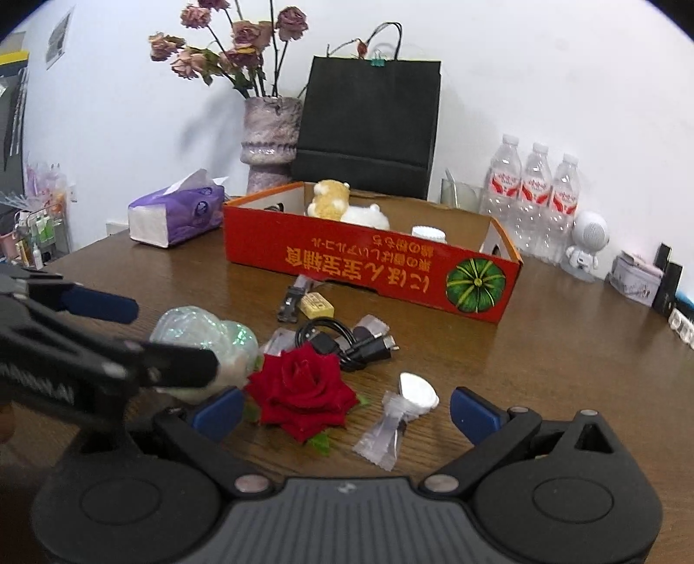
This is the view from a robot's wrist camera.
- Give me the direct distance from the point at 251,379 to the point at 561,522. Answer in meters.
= 0.170
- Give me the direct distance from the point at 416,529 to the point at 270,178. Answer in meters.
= 0.689
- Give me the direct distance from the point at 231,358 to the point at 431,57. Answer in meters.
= 0.676
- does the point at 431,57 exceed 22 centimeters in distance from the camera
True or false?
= True
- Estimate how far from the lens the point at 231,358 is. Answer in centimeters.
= 17.0
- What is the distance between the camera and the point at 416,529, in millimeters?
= 44
